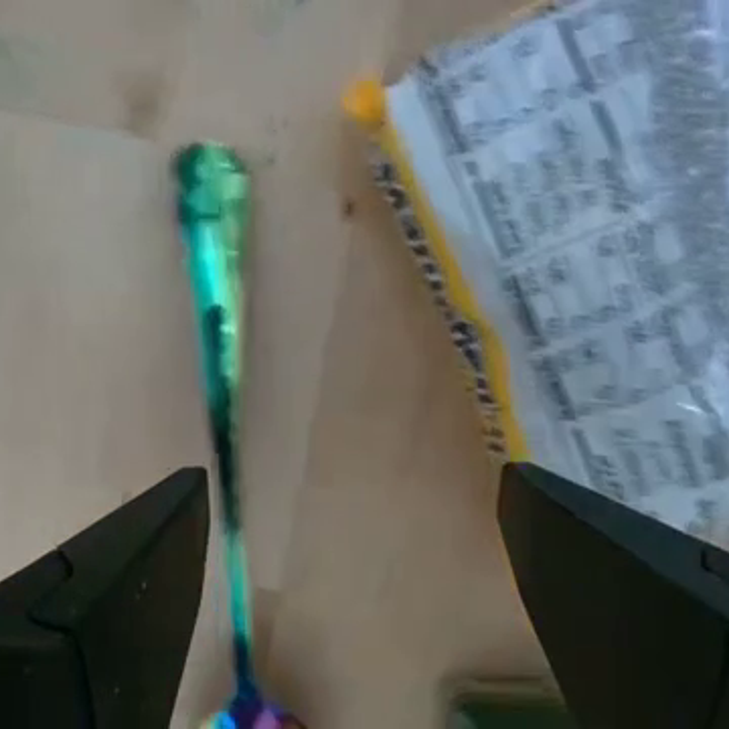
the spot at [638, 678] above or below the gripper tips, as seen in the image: below
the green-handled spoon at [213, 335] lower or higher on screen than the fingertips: higher
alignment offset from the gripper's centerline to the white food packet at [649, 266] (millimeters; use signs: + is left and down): (-49, -35)
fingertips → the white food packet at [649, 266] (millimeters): 61
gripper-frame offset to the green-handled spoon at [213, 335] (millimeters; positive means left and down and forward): (27, -13, 45)
